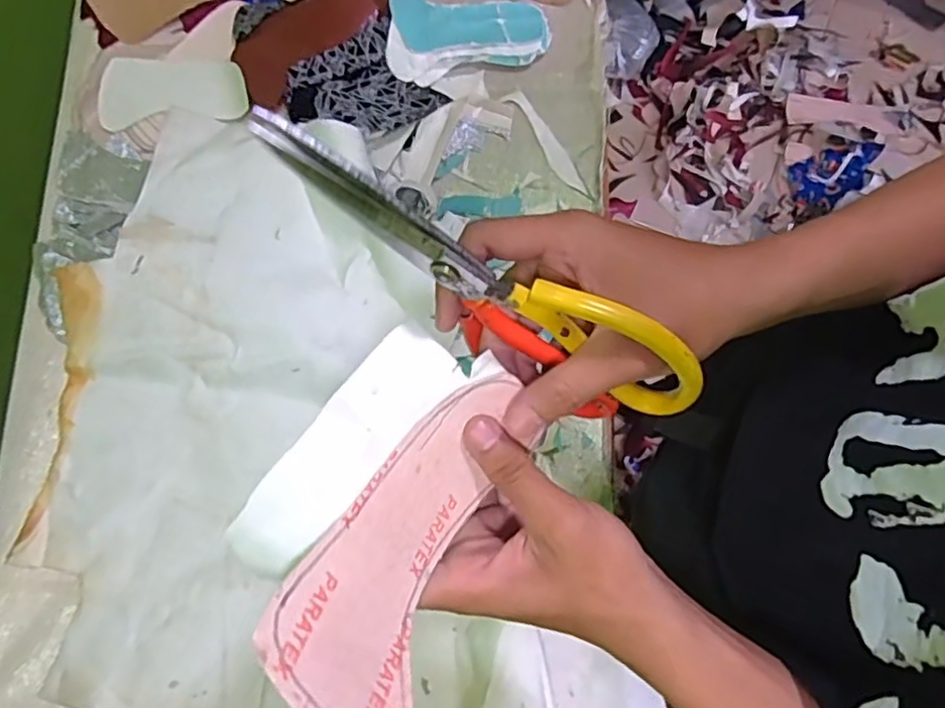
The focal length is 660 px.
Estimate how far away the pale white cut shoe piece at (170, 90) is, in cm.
70.9
